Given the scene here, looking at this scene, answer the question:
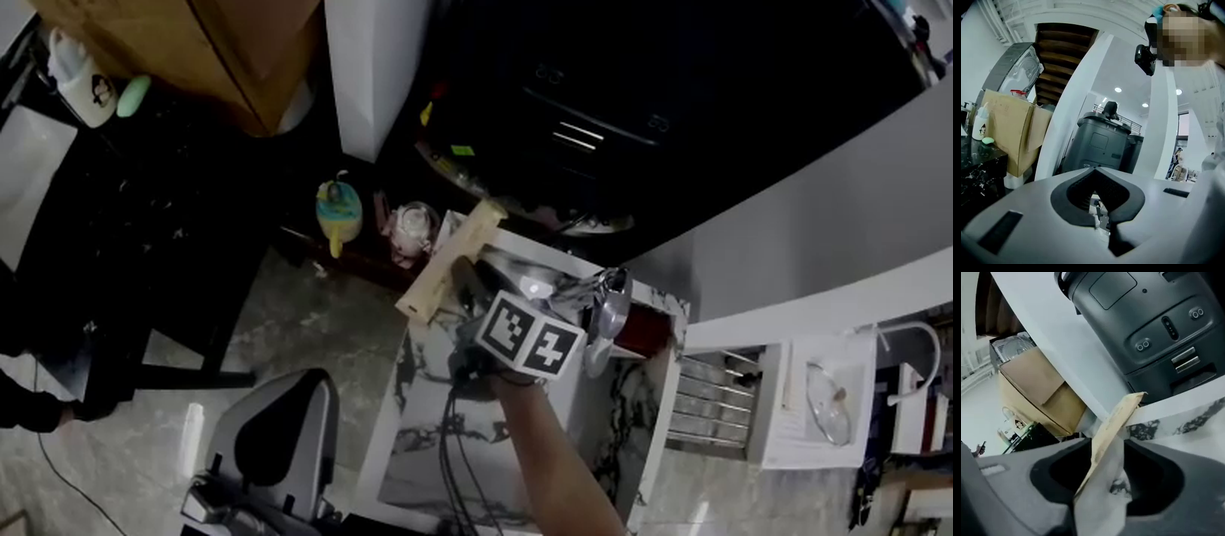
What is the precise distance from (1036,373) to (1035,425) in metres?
0.251

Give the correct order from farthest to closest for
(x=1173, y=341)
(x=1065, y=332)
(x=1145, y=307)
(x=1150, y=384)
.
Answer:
1. (x=1065, y=332)
2. (x=1150, y=384)
3. (x=1173, y=341)
4. (x=1145, y=307)

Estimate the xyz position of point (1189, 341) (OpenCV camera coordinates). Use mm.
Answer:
(336, -209, 223)

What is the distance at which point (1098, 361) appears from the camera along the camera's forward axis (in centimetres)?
61.2

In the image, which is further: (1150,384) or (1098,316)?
(1150,384)

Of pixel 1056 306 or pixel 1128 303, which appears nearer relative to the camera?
pixel 1128 303

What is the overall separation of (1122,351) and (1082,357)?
23.4 centimetres

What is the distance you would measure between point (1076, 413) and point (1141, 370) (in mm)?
404

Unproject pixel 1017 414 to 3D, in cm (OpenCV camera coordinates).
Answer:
(-50.1, 7.9, 62.0)

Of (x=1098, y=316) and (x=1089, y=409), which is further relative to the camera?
(x=1089, y=409)

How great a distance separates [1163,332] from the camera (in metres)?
0.251

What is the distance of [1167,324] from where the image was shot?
22.7 centimetres

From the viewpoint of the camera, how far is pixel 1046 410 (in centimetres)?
47.1

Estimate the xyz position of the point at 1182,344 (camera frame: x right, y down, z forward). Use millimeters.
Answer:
(315, -205, 240)

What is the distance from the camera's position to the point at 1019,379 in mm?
399

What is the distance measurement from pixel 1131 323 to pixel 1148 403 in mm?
403

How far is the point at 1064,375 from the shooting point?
0.504 m

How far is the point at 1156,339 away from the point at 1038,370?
529 millimetres

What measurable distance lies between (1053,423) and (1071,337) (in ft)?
1.561

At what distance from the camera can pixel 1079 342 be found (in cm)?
54.4

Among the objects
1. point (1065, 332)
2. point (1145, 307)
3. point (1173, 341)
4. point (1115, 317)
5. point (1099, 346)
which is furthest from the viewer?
point (1099, 346)

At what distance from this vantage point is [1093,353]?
1.987ft

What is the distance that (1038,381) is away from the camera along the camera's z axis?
448mm
